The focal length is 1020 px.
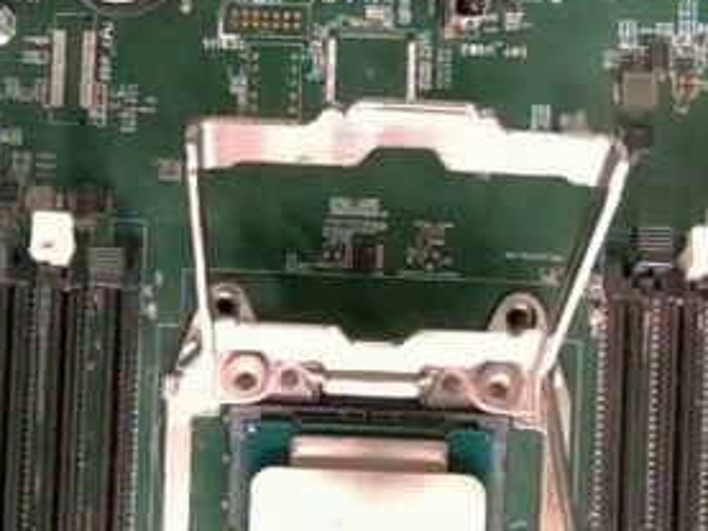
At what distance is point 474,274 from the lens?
7.66 inches

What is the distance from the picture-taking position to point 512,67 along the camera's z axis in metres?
0.194

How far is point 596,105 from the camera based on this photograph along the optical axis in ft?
0.640

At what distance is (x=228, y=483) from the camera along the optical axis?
0.630 ft

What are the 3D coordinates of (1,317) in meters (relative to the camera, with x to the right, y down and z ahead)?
(-0.066, 0.010, 0.186)

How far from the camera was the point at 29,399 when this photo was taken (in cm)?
18.8

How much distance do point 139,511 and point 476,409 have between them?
66 mm

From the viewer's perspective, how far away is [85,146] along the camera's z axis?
0.191 m

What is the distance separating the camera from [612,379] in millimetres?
194

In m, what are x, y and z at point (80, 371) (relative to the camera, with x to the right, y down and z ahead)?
(-0.051, 0.020, 0.187)

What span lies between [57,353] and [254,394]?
0.123 feet

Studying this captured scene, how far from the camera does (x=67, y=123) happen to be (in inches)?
7.48

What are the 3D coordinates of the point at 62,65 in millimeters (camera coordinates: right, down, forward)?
(-56, -38, 190)

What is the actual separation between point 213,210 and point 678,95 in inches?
3.61

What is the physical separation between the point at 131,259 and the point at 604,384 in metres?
0.092

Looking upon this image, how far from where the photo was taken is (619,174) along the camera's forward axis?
0.460ft

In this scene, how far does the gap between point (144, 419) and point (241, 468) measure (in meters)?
0.020
